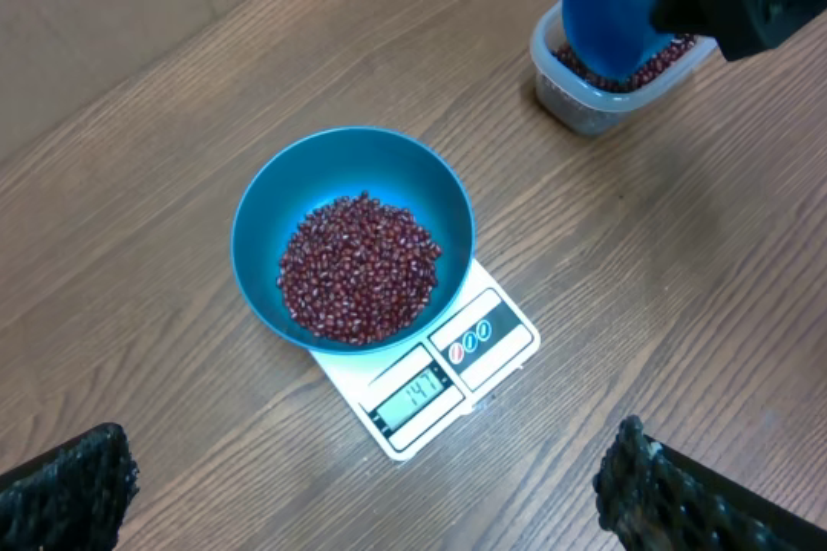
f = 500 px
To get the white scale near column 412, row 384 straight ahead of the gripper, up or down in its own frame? down
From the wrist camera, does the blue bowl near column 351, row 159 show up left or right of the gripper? left
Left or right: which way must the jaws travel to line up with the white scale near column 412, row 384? right
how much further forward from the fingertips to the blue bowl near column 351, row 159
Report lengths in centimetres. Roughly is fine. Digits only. 32
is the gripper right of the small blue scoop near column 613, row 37 nope
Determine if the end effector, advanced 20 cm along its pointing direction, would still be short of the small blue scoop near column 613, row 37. yep
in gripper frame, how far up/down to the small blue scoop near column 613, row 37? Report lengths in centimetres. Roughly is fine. 7 up
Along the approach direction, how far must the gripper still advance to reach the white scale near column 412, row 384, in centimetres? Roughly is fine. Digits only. 24
